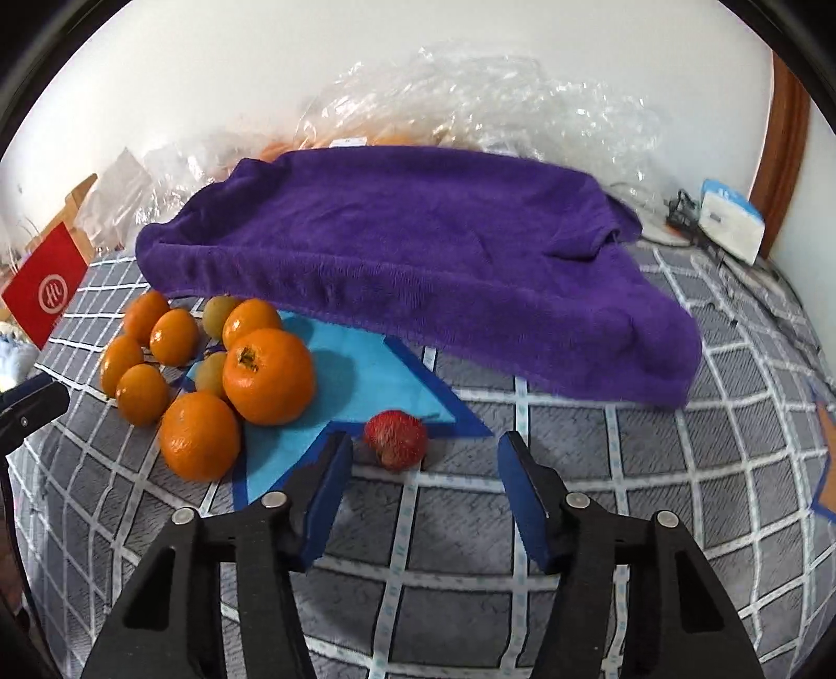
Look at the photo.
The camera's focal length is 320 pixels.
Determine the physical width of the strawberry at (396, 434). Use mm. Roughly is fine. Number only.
21
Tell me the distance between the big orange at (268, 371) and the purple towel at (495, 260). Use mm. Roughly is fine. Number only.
142
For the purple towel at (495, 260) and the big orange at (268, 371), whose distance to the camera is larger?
purple towel
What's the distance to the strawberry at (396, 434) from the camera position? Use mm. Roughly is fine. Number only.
114
